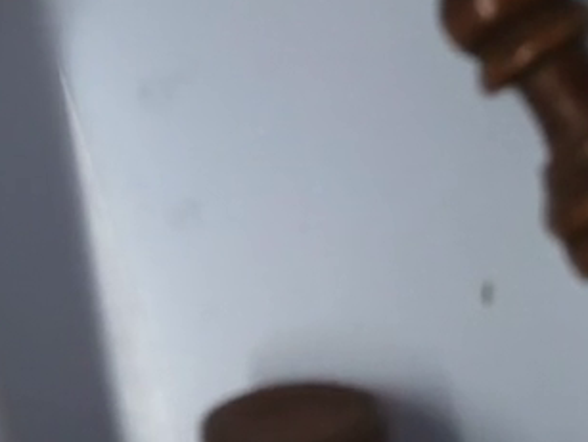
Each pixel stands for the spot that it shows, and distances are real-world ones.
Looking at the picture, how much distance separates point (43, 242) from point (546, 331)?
0.050 metres

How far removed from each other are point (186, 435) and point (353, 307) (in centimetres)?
2.2

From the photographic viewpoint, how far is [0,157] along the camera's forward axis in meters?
0.095

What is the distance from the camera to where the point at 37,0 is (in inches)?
3.61

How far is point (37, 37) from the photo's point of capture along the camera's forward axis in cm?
9.2

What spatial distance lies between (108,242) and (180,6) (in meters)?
0.024

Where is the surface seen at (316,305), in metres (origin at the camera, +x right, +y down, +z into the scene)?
(0.002, 0.008, 0.093)

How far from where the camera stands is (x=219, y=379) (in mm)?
97

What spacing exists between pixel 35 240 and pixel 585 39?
0.184ft

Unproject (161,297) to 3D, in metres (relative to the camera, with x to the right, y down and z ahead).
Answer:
(-0.013, 0.008, 0.096)

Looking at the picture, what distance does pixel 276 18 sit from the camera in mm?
88

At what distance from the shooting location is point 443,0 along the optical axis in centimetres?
7.8

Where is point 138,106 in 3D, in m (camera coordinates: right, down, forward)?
(-0.015, -0.011, 0.092)

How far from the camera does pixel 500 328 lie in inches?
3.57

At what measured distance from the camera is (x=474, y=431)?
93 millimetres

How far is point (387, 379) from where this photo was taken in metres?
0.093
